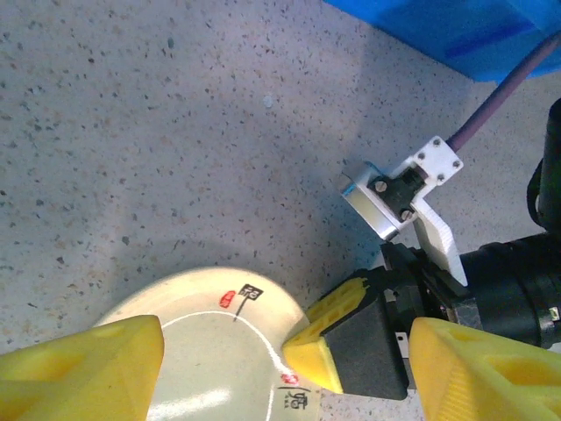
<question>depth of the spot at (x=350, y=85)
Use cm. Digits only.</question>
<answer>25.3</answer>
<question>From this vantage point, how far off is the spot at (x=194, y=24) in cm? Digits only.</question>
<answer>18.6</answer>
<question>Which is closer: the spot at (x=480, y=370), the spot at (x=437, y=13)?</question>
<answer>spot at (x=480, y=370)</answer>
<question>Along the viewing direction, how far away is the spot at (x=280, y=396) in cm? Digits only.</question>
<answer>20.3</answer>
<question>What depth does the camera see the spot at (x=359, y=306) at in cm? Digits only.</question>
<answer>17.9</answer>
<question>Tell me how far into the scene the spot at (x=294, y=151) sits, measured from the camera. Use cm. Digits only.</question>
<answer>22.3</answer>
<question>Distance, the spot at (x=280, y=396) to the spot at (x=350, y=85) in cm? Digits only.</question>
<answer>21.7</answer>
